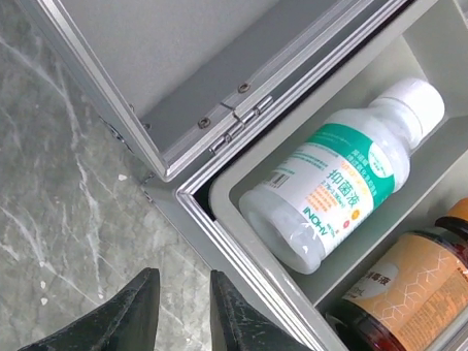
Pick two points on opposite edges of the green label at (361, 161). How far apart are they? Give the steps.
Physical size ≈ 4.1 cm
Edge pixels: (324, 125), (392, 191)
Size in the image = √((392 − 324)² + (191 − 125)²) = 95 px
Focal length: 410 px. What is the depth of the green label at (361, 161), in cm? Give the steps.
Depth = focal length × physical size / size in the image = 410 × 4.1 / 95 = 17.7 cm
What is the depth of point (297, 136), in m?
0.195
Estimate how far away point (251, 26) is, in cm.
17.7
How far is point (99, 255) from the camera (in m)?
0.263
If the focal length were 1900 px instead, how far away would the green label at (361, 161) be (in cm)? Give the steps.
Depth = focal length × physical size / size in the image = 1900 × 4.1 / 95 = 82.0 cm
